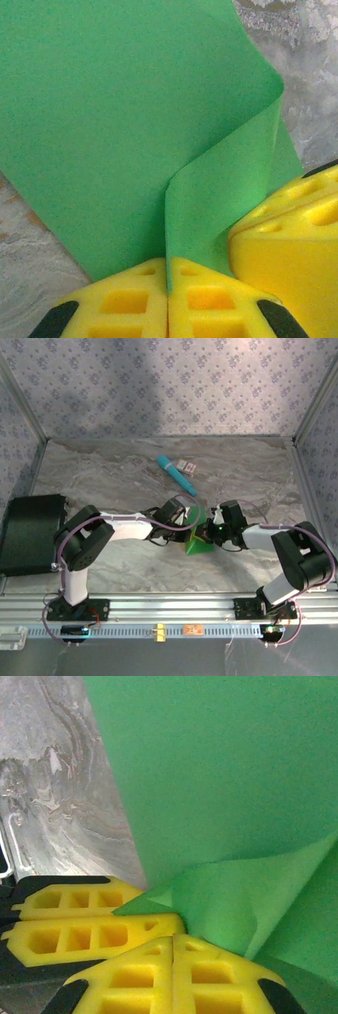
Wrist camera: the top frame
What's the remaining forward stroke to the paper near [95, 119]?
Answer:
0.9 cm.
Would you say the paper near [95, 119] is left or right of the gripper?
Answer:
Left.
